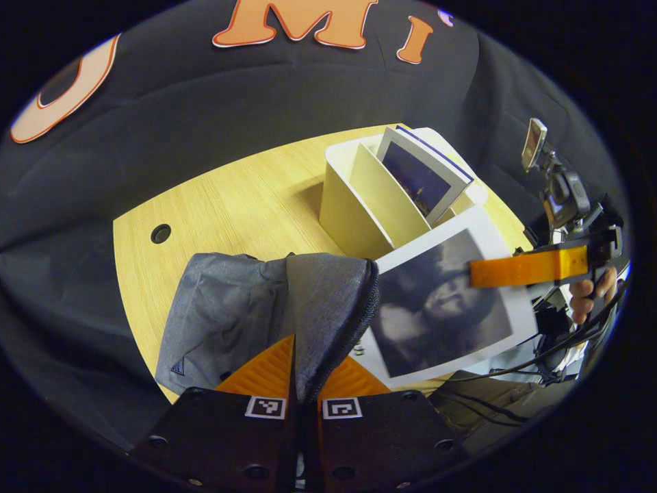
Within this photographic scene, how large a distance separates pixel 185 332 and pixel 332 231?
0.34 meters

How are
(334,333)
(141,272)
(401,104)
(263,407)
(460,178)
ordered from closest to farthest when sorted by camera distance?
(263,407)
(334,333)
(460,178)
(141,272)
(401,104)

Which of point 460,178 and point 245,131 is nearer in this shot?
point 460,178

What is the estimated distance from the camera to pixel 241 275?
342mm

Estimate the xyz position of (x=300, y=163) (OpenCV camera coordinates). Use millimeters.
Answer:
(-71, -261, 562)

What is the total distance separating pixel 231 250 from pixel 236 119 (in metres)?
0.35

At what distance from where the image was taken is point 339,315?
0.373ft

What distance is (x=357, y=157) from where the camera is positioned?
0.37m

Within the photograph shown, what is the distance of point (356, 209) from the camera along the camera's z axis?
12.51 inches

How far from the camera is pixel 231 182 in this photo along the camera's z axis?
500 millimetres

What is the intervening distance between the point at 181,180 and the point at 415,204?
0.57 m

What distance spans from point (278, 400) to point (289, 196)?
482mm

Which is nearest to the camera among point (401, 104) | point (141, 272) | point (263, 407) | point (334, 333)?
point (263, 407)

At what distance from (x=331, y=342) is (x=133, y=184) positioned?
1.923ft

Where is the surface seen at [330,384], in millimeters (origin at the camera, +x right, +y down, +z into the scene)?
(4, 73, 84)

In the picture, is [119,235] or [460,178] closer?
[460,178]

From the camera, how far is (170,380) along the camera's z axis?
228mm

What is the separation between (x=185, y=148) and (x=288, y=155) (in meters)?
0.29

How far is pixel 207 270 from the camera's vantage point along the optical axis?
336mm

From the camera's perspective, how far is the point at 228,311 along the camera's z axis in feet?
1.01

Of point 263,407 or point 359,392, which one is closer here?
point 263,407

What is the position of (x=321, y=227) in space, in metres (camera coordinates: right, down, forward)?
(-0.013, -0.045, 0.462)

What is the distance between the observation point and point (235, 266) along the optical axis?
1.134ft
